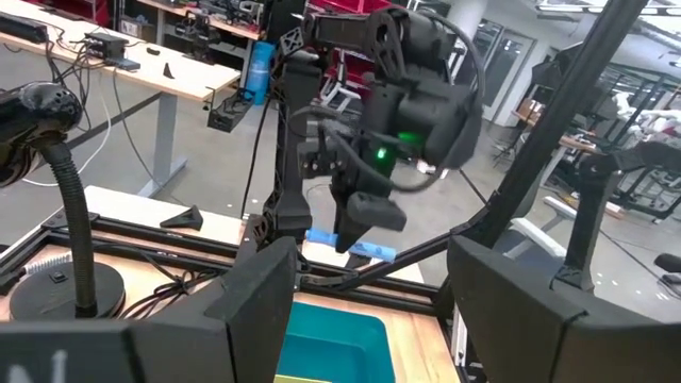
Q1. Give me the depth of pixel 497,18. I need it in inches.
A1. Roughly 180.4 inches.

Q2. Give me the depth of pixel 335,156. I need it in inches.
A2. Roughly 14.5 inches.

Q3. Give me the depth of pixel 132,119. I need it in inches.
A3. Roughly 110.6 inches.

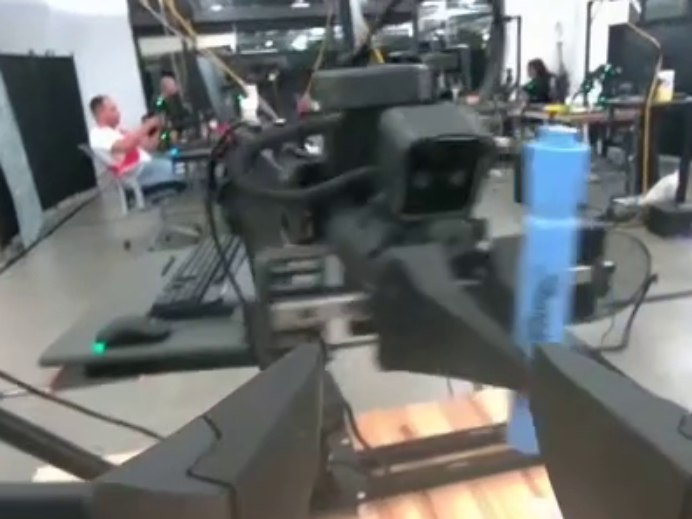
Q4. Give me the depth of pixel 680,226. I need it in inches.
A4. Roughly 158.9 inches.

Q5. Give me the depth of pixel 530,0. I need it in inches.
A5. Roughly 223.5 inches.

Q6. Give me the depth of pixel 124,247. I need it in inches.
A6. Roughly 179.8 inches.

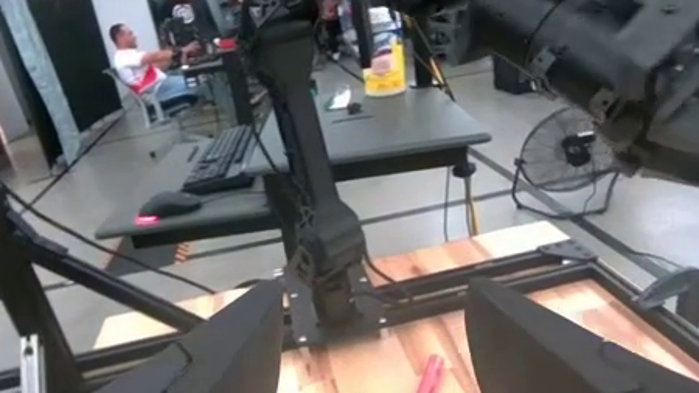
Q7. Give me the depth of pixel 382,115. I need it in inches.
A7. Roughly 45.2 inches.

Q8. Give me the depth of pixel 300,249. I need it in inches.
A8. Roughly 25.1 inches.

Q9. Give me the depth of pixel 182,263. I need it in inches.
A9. Roughly 108.7 inches.

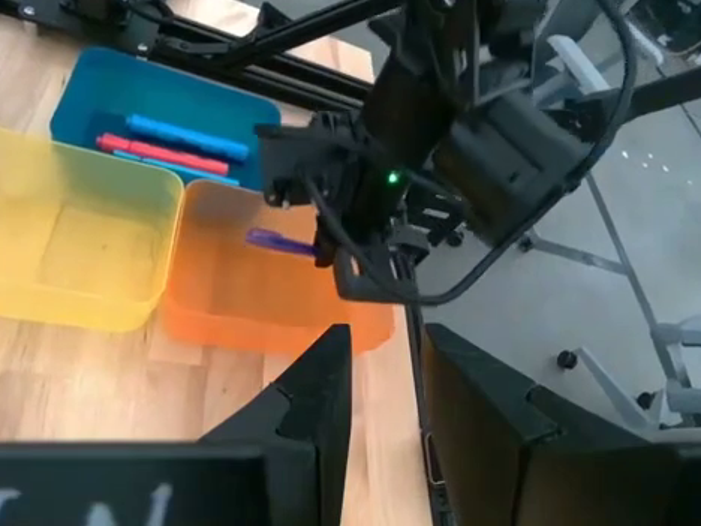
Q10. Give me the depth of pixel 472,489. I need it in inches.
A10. Roughly 3.0 inches.

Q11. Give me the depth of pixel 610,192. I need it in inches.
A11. Roughly 108.3 inches.

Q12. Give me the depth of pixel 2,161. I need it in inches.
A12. Roughly 14.5 inches.

